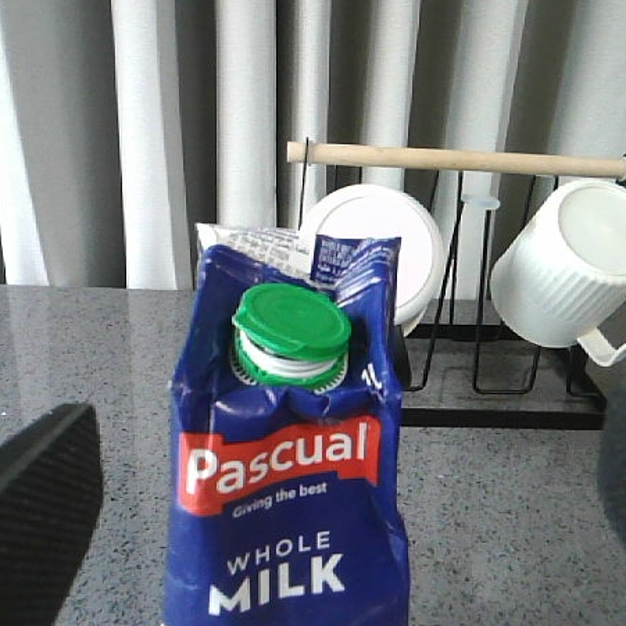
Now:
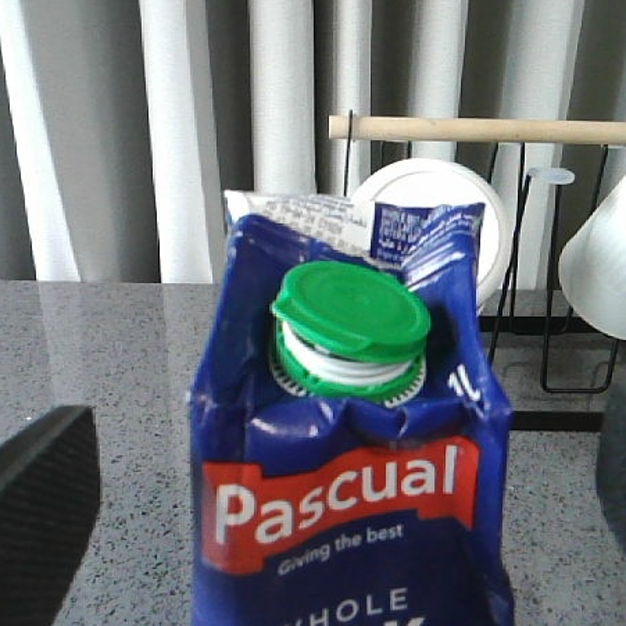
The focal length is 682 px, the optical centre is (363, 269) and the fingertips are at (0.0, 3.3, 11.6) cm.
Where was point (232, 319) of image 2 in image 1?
[202, 327]
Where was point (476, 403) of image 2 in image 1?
[379, 390]
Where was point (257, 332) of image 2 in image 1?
[221, 337]
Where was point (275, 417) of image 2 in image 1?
[233, 400]
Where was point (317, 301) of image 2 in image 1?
[266, 315]
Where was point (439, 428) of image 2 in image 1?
[352, 409]
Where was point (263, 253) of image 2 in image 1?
[226, 276]
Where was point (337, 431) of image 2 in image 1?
[278, 411]
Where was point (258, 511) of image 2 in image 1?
[219, 469]
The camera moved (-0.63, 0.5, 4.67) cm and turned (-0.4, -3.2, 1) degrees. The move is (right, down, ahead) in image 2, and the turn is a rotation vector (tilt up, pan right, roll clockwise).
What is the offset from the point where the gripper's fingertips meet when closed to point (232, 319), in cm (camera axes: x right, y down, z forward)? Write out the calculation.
In image 1: (202, 327)
Lens distortion: small, but the point shifts too little to triangulate reliably
Depth ≈ 13.1 cm
Right of the camera = (x − centre x) × depth ÷ focal length = (232 − 363) × 13.1 ÷ 682 = -2.5 cm
Down from the camera = (y − centre y) × depth ÷ focal length = (319 − 269) × 13.1 ÷ 682 = 1.0 cm
Offset = (right, down, depth) − fingertips = (-2.5, 1.0, 13.1) − (0.0, 3.3, 11.6) = (-2.5, -2.3, 1.5) cm
Between the fingers? no
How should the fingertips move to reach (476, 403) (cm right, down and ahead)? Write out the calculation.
In image 1: (379, 390)
Lens distortion: small
With the camera's turn undone = (379, 390) rotated by (0.4, 3.2, -1) degrees = (419, 385)
Parallax in x = 419 − 476 = -57 px
Pixels from centre = 419 − 363 = 56 px
Depth = (focal length × move right − pixels from centre × move ahead) ÷ parallax = (682 × (-0.63) − 56 × 4.67) ÷ (-57) = (-429.66 − 261.52) ÷ (-57) = -691.18 ÷ (-57) = 12.1 cm
Right of the camera = (x − centre x) × depth ÷ focal length = (476 − 363) × 12.1 ÷ 682 = 2.0 cm
Down from the camera = (y − centre y) × depth ÷ focal length = (403 − 269) × 12.1 ÷ 682 = 2.4 cm
Offset = (right, down, depth) − fingertips = (2.0, 2.4, 12.1) − (0.0, 3.3, 11.6) = (2.0, -0.9, 0.5) cm
Between the fingers? maybe
